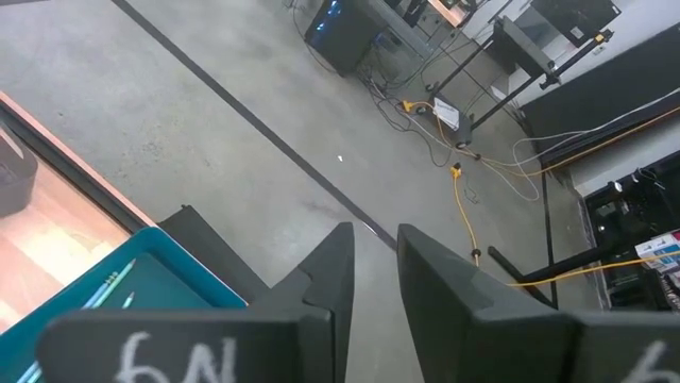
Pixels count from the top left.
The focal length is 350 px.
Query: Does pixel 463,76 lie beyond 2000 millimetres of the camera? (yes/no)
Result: yes
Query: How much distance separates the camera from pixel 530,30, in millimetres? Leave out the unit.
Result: 2792
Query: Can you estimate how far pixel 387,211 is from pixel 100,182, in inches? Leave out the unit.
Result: 73.7
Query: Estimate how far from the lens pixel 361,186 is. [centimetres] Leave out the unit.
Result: 224.3
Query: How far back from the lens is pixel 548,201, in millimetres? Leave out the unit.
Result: 3949
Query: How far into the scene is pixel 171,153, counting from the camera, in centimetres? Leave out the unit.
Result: 159.9
